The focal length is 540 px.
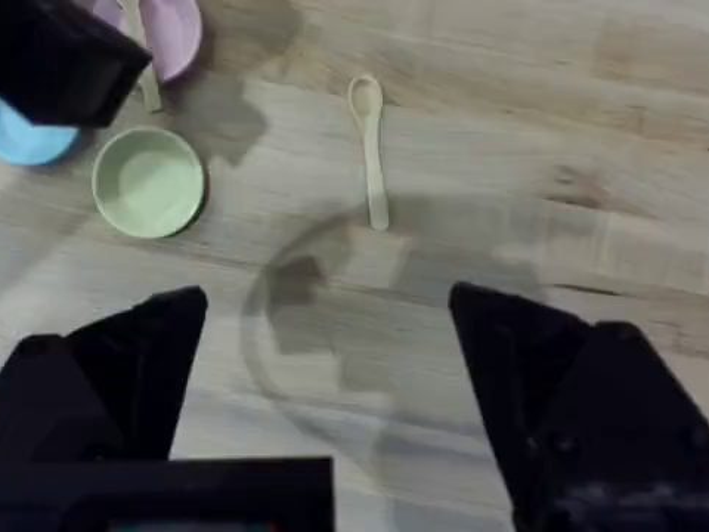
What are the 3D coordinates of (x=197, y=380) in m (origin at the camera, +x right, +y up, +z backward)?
(-0.117, -0.085, -0.395)

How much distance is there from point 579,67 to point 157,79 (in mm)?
297

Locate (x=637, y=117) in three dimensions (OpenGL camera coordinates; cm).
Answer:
(20.0, 10.5, -39.3)

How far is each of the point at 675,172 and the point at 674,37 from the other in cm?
9.4

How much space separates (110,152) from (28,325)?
0.143 metres

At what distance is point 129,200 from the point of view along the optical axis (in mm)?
380

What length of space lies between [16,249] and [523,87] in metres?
0.386

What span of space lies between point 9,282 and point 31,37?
262 mm

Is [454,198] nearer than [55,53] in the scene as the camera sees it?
No

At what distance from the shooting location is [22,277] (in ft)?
1.266

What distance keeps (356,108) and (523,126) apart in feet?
0.392

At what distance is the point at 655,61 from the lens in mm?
391

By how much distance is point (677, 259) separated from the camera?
400 mm

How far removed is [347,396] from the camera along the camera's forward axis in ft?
1.311

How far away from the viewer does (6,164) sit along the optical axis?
38.0 centimetres

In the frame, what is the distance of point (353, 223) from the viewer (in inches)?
15.40

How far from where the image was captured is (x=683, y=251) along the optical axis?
0.400m

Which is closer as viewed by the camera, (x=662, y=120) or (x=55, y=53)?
(x=55, y=53)

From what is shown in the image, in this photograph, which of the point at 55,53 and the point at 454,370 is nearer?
the point at 55,53

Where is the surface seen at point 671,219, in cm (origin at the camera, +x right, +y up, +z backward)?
(22.5, 3.3, -39.8)

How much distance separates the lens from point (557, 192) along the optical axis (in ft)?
1.294
